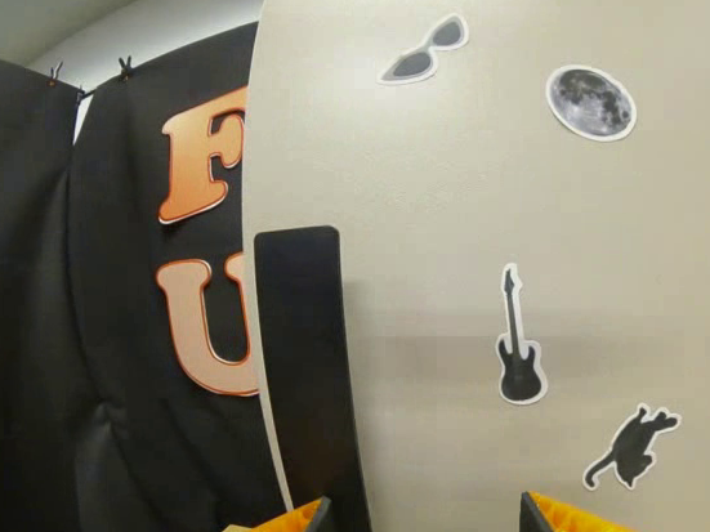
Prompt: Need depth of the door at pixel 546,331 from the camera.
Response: 184 millimetres

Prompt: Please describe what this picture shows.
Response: The picture shows a pale surface with a black strip and stickers of sunglasses, the moon, a guitar and a cat, beside a black curtain bearing large orange letters.

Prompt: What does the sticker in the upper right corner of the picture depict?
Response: A full moon

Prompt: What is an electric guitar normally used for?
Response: It is normally used for playing music.

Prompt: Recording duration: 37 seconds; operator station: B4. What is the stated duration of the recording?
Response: 37 seconds

